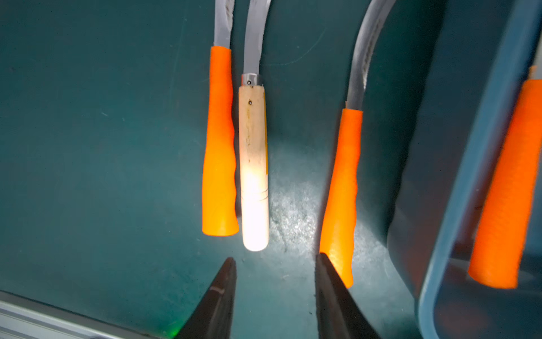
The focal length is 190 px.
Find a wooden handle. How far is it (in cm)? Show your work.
Pixel: (253, 128)
Endpoints: (251, 86), (256, 250)
Size in the image = √((256 - 251)² + (250 - 86)²) = 164 px
Physical size ≈ 12.6 cm
Distance from the camera = focal length · physical size / size in the image = 190 · 12.6 / 164 = 14.6 cm
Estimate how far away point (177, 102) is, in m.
0.17
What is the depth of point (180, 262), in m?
0.20
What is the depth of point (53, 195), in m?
0.20
